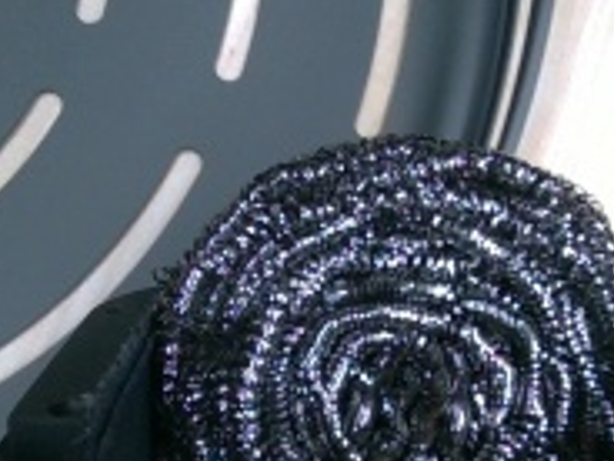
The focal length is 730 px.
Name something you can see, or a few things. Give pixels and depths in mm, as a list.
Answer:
- steel scourer (395, 379): 80 mm
- corner shelf (158, 45): 201 mm

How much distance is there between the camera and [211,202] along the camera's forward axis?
0.195m

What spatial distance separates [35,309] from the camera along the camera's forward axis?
19.2 centimetres

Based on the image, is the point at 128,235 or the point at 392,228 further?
the point at 128,235

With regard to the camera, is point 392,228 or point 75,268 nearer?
point 392,228

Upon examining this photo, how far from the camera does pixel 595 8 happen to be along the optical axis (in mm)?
202

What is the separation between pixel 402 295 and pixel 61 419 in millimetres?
38

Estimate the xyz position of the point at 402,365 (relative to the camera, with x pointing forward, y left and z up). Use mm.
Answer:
(80, -11, -15)

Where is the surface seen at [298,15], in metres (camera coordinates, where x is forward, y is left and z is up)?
(0.202, 0.002, 0.058)

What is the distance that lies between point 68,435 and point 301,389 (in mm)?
26

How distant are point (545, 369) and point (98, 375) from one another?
0.162 feet

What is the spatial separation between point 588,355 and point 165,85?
147 millimetres

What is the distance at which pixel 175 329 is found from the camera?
0.280ft

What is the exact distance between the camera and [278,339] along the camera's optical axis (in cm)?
8.2

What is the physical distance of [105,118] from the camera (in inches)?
7.80

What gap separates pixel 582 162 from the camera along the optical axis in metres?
0.197

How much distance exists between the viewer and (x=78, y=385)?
7.3 cm
